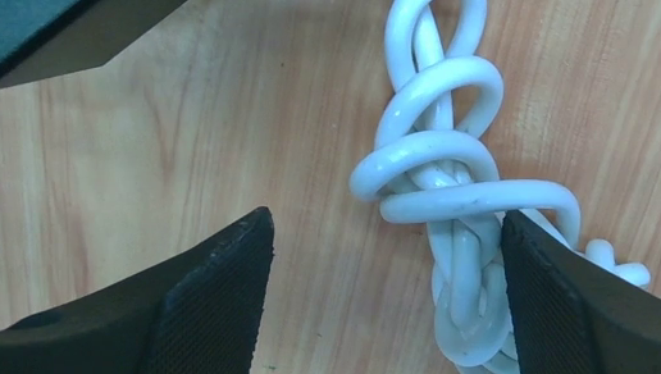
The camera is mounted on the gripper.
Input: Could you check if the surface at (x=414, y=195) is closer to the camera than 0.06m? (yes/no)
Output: No.
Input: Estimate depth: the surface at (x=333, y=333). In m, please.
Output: ~0.192m.
